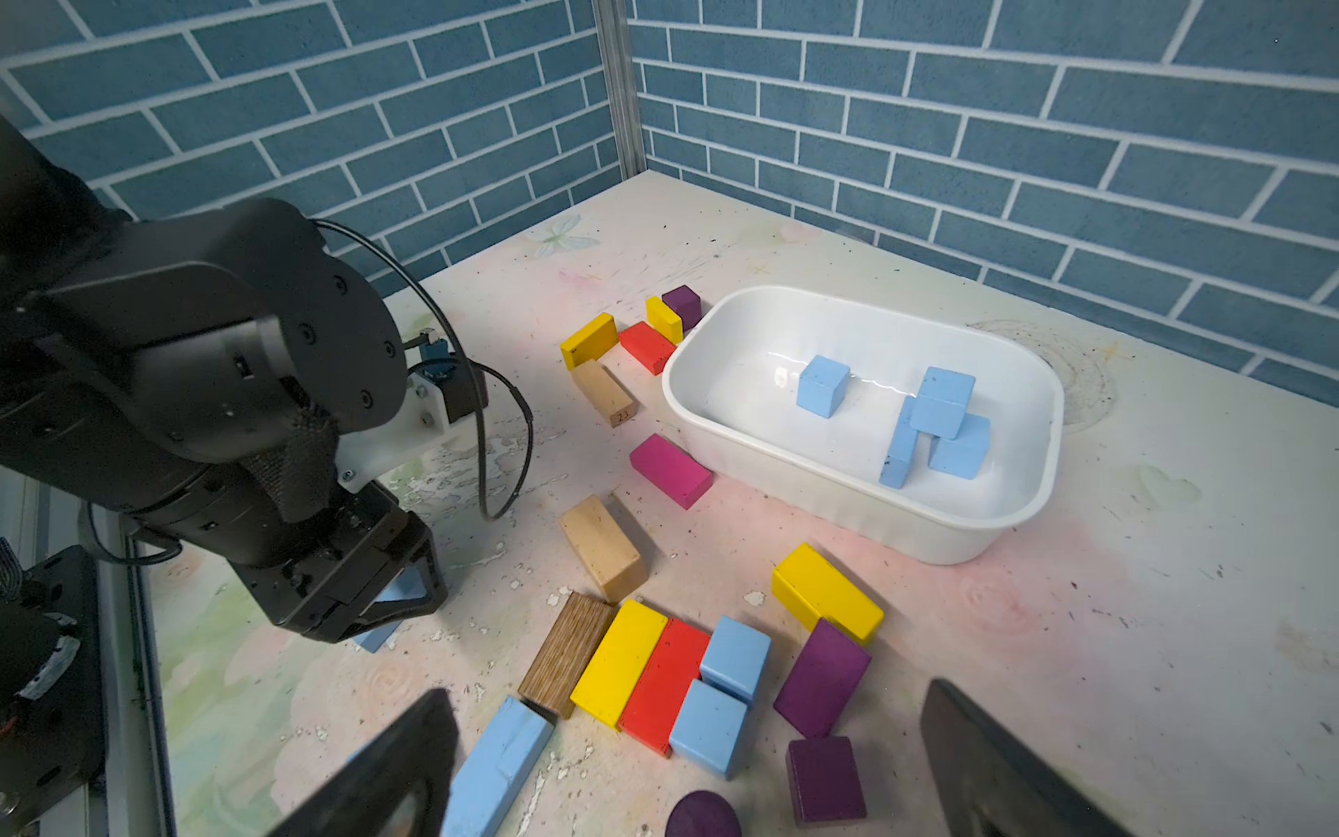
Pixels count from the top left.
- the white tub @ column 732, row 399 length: 249 millimeters
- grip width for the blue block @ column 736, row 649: 29 millimeters
